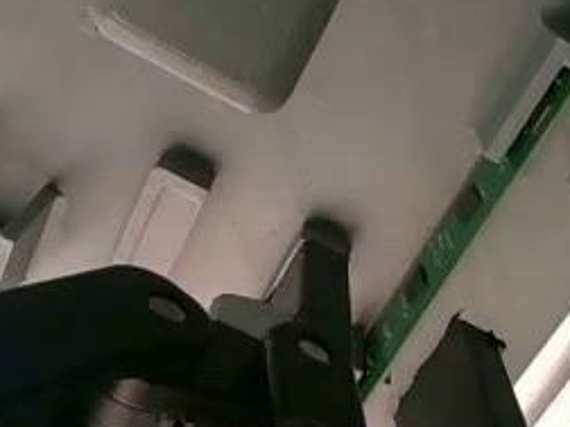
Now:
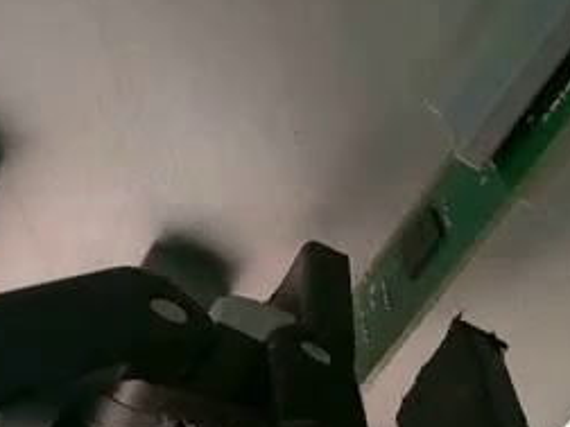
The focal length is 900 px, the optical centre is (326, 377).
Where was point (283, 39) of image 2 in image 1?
[382, 95]
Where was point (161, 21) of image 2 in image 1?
[313, 89]
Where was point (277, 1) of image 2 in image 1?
[378, 74]
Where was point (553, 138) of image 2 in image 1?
[537, 142]
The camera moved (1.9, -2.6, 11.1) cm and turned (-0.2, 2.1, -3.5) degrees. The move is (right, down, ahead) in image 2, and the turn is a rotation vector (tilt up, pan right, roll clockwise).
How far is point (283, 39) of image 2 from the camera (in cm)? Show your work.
In image 1: (382, 95)
Lens distortion: small
Corrected for the turn = (382, 95) rotated by (0.2, -2.1, 3.5) degrees = (366, 95)
Disparity in x = 366 − 283 = 83 px
Pixels from centre = 366 − 326 = 40 px
Depth = (focal length × move right − pixels from centre × move ahead) / disparity = (900 × 1.9 − 40 × 11.1) / 83 = (1710 − 444) / 83 = 1266 / 83 = 15.3 cm
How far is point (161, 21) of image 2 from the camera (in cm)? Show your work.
In image 1: (313, 89)
Lens distortion: small
Corrected for the turn = (313, 89) rotated by (0.2, -2.1, 3.5) degrees = (298, 84)
Disparity in x = 298 − 161 = 137 px
Pixels from centre = 298 − 326 = -28 px
Depth = (focal length × move right − pixels from centre × move ahead) / disparity = (900 × 1.9 − (-28) × 11.1) / 137 = (1710 − (-310.8)) / 137 = 2020.8 / 137 = 14.8 cm
